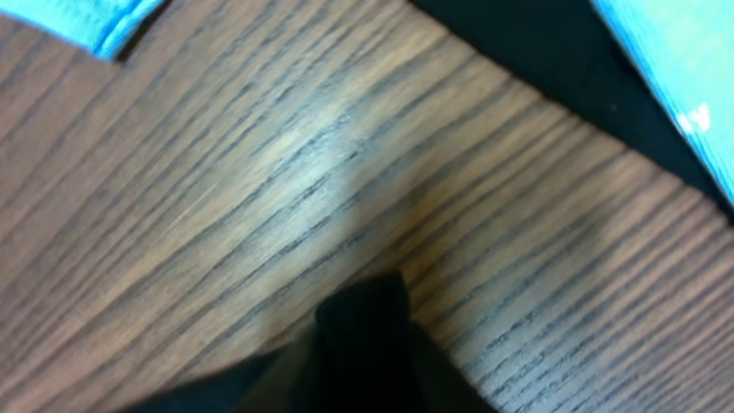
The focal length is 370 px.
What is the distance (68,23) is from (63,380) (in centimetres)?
10.1

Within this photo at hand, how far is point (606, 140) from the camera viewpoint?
95mm

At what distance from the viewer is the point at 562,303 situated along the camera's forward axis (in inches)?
3.84

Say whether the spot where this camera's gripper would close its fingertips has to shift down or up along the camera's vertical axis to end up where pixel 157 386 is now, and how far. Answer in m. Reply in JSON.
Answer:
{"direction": "down", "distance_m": 0.018}

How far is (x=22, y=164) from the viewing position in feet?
0.352

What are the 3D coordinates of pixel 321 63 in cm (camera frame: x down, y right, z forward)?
(-3.8, -1.1, 9.9)

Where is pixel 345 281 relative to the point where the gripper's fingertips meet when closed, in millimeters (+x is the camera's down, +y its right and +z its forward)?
(-14, -5, 7)

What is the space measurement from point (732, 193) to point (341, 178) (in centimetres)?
9.3

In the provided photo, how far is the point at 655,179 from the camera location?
94 millimetres

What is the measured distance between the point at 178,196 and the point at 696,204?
0.451 feet

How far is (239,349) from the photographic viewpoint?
10.5 centimetres

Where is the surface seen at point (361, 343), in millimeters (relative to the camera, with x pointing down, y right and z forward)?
(38, 0, 103)

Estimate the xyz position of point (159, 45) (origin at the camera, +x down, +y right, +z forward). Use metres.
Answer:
(-0.044, -0.057, 0.102)

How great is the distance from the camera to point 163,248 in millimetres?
105

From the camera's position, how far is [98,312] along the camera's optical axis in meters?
0.107

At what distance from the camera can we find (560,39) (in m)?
0.087

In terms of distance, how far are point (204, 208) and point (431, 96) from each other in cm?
6.9

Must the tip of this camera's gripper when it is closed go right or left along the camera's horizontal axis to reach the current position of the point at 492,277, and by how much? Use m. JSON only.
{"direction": "right", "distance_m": 0.034}

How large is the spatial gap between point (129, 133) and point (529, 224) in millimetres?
113

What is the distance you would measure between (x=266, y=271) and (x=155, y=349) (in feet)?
0.134

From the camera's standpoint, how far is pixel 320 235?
0.333ft

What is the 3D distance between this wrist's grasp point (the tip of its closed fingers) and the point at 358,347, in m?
0.009
